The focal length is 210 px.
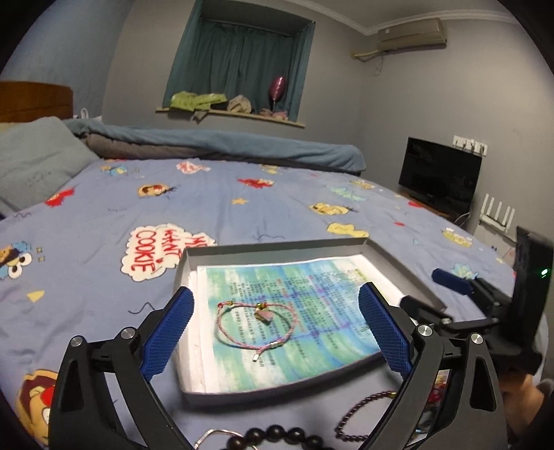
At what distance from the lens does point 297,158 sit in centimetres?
113.5

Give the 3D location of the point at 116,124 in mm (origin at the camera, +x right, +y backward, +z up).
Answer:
(-1639, -1514, 1073)

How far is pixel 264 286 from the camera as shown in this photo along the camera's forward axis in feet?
0.861

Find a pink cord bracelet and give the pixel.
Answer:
(256,324)

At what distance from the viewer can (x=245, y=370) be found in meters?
0.153

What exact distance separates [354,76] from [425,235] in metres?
2.551

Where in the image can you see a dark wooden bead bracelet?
[277,434]

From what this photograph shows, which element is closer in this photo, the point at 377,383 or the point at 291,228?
the point at 377,383

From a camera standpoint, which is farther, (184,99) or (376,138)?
(376,138)

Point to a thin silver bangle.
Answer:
(211,436)

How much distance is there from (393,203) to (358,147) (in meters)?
1.837

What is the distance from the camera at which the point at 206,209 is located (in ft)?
1.515

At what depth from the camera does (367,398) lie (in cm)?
12.9

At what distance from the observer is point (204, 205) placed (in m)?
0.477

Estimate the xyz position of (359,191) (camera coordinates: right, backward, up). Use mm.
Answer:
(351, -853, 162)

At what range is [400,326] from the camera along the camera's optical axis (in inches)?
2.82

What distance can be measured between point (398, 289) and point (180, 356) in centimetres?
29.2

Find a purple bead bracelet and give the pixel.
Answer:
(363, 408)

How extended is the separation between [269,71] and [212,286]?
3.009 metres

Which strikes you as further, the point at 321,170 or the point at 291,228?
the point at 321,170

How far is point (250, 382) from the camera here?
14.2 centimetres
